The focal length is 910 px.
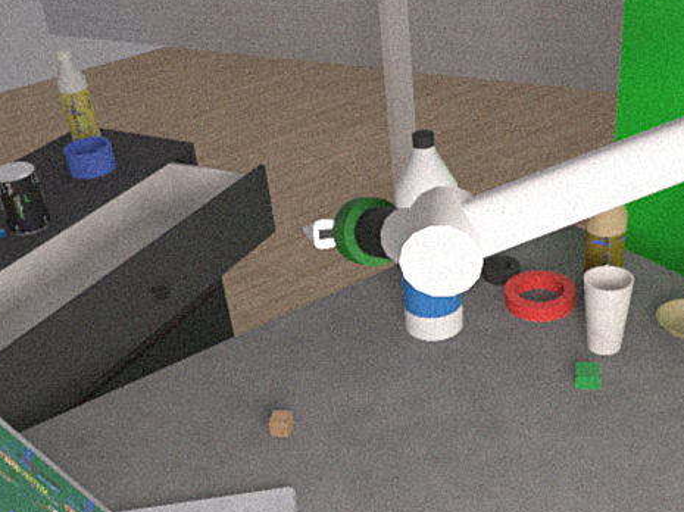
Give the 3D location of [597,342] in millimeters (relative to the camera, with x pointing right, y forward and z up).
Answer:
(363, 1274, -121)

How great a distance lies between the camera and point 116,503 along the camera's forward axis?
113.0 cm

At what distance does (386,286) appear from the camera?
150.3 centimetres

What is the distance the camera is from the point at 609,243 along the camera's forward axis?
1345 mm

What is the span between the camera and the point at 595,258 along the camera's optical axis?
1.365 meters

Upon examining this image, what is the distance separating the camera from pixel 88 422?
127.6cm

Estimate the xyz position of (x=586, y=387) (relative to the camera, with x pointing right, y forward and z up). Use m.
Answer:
(0.333, 1.221, -0.179)

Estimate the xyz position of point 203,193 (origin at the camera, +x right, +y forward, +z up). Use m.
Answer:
(-0.290, 1.945, 0.130)

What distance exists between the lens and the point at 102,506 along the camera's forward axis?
3.580 ft

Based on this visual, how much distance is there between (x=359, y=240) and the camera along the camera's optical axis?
2.975 feet

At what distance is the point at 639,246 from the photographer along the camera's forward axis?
1.821 m

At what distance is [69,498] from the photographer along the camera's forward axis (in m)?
1.045
